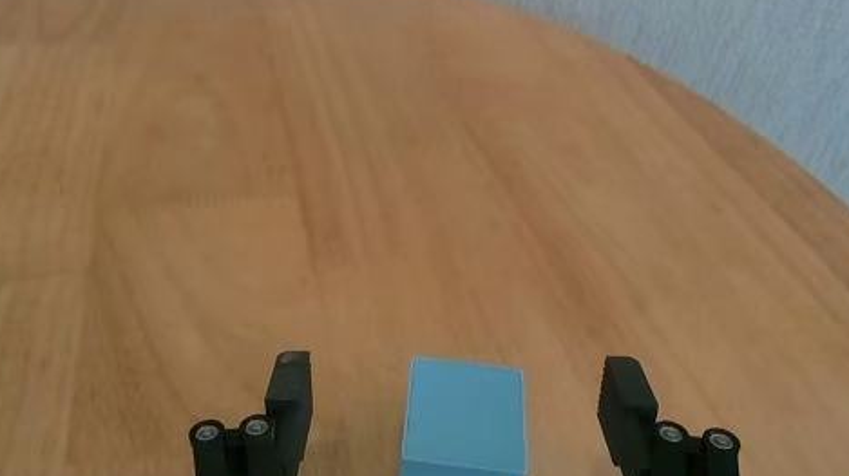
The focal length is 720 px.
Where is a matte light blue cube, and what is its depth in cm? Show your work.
Pixel: (466, 446)
Edge pixels: (405, 432), (525, 445)
Span in the image = √((525 − 405)² + (445 − 432)²) = 121 px
Actual span ≈ 3.0 cm
Depth = focal length × actual span ÷ span in the image = 720 × 3.0 ÷ 121 = 17.9 cm
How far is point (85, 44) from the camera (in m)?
0.36
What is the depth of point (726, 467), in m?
0.13
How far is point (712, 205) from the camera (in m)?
0.30
